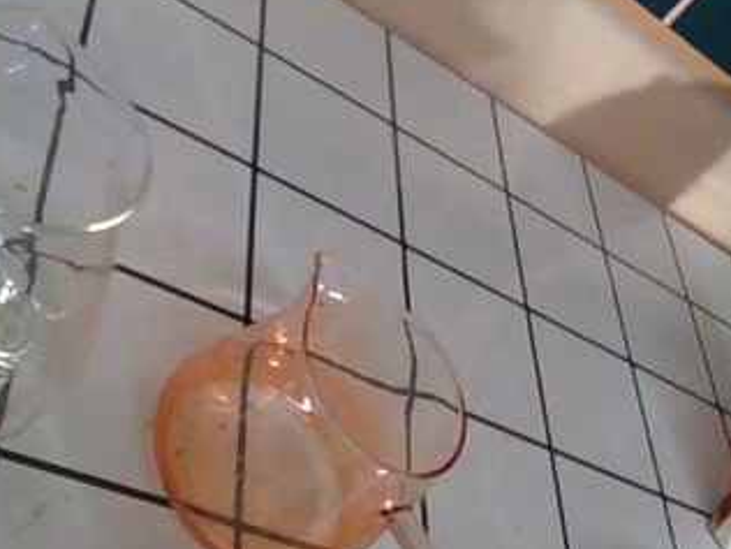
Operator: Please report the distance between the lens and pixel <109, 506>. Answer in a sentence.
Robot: The distance from the camera to pixel <109, 506> is 12.4 in.
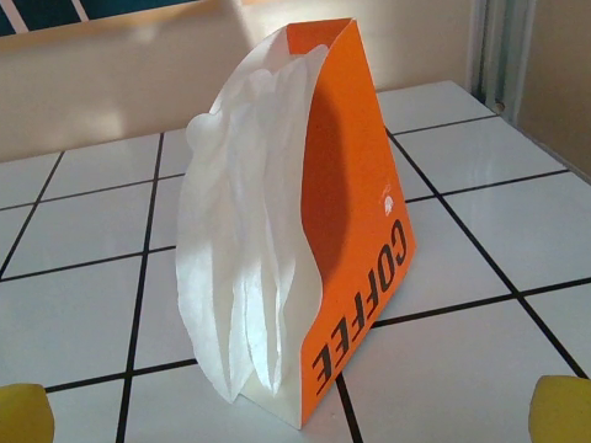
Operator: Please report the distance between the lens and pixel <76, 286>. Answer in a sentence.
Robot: The distance from the camera to pixel <76, 286> is 11.7 in.
